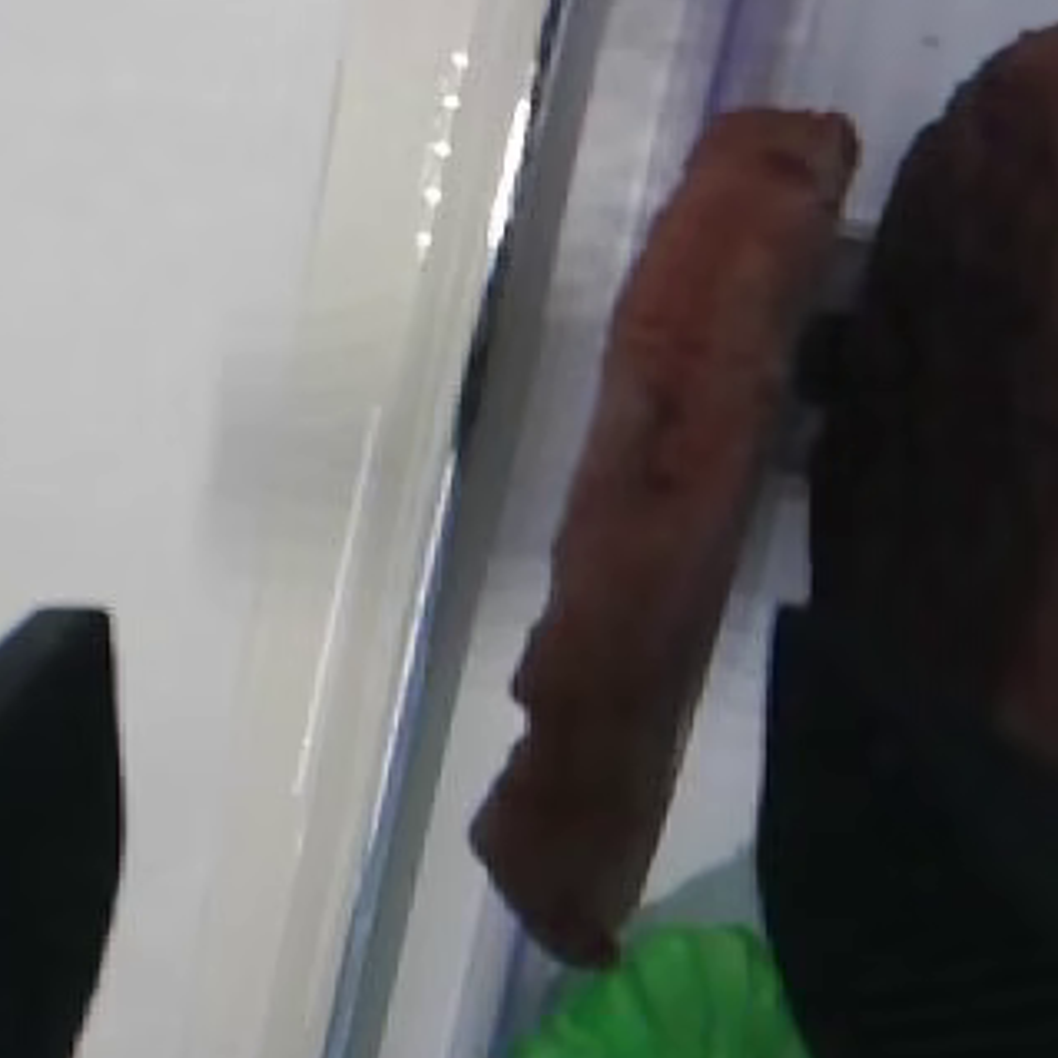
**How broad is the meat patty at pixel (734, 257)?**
1.5 cm.

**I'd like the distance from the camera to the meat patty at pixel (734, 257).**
14.5 cm.

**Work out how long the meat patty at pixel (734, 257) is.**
8.2 cm.

